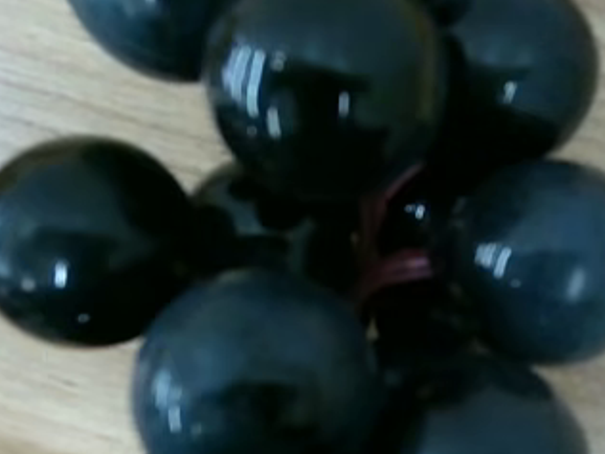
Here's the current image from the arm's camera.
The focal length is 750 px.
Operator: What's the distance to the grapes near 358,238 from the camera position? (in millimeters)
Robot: 82 mm
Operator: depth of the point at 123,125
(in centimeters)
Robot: 13.0 cm
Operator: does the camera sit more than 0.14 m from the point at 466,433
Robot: No
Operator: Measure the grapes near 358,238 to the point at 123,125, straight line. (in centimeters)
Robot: 6.2 cm
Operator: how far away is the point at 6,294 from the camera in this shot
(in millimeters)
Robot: 62 mm
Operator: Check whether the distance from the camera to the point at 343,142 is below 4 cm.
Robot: No
